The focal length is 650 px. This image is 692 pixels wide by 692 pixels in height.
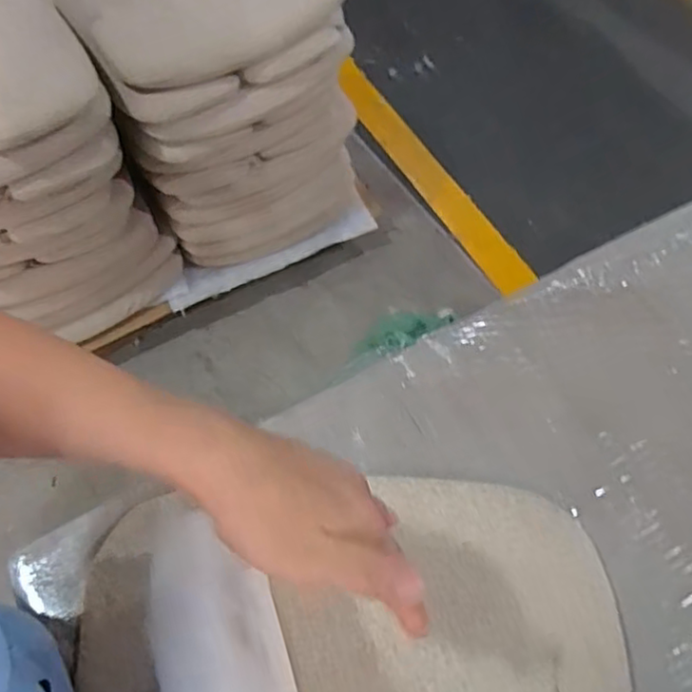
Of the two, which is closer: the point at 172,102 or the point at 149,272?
the point at 172,102

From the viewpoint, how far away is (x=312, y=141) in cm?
135.4

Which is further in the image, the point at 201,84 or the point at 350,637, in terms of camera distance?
the point at 201,84

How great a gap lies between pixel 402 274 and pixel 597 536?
46.48 inches

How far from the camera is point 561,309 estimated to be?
0.779 meters

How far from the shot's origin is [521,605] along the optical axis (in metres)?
0.630

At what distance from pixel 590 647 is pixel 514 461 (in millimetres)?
169

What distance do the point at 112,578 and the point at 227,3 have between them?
96.8 centimetres

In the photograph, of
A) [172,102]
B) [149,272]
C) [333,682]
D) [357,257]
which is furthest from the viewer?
[357,257]

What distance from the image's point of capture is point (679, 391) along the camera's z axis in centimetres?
74.9

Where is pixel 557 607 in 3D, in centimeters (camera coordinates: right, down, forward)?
(17.5, 22.2, 63.1)

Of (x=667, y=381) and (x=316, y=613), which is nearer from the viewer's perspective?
(x=316, y=613)

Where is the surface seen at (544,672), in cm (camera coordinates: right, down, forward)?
(15.6, 26.7, 60.9)

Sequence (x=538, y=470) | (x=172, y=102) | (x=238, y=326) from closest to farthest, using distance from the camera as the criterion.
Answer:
(x=538, y=470)
(x=172, y=102)
(x=238, y=326)

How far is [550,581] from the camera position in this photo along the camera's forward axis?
63.9 cm

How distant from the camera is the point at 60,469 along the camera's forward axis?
1.329 metres

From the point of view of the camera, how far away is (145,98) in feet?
3.452

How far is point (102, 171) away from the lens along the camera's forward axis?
104.8 cm

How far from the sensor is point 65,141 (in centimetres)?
96.4

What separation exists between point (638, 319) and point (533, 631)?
0.355 metres

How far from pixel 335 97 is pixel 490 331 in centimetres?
73.6

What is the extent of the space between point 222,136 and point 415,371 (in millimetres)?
689

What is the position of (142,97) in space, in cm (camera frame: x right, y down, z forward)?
(-35.7, -43.4, 104.6)
